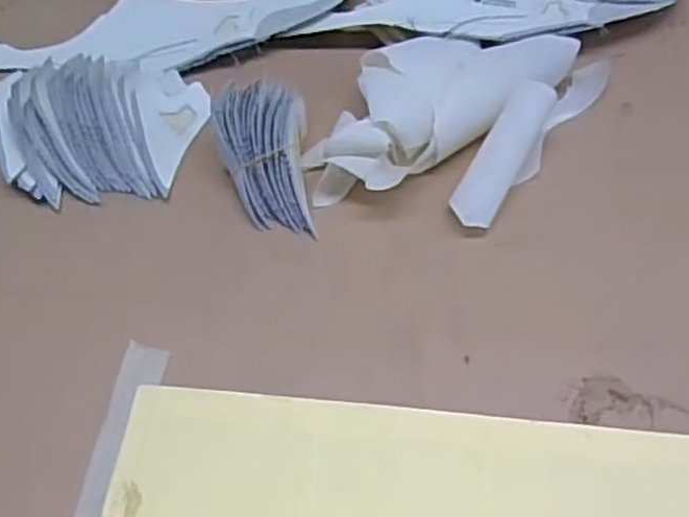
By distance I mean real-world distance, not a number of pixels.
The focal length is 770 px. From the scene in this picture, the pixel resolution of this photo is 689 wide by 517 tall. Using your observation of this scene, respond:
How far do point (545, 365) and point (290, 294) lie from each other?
5.59 inches

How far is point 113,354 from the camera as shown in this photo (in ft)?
1.322

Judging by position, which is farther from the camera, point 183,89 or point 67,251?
point 183,89

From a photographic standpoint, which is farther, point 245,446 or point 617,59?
point 617,59

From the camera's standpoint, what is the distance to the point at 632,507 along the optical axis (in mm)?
352

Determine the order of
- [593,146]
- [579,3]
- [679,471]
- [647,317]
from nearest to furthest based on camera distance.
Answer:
1. [679,471]
2. [647,317]
3. [593,146]
4. [579,3]

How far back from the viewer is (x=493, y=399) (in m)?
0.388

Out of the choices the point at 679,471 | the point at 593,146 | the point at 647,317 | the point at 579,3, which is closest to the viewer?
the point at 679,471

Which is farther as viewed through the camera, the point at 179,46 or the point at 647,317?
the point at 179,46

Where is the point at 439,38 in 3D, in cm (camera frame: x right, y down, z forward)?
(6.1, -14.1, 49.5)

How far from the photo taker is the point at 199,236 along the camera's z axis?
1.476ft

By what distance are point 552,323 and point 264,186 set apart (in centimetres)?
17.8

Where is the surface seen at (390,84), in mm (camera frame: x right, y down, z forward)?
(27, -102, 455)

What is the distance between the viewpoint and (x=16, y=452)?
374 mm

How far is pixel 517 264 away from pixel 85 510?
258mm

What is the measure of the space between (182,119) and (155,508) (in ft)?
0.804

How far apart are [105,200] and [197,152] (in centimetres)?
6.3

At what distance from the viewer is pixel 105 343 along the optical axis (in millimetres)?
407

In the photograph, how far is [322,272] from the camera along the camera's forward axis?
0.435 metres

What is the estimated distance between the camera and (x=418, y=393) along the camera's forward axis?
390 millimetres

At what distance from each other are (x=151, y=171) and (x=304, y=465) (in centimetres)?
20.4

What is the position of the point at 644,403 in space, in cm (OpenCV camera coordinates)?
(15.0, 7.3, 38.7)

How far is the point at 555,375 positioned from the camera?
0.394m
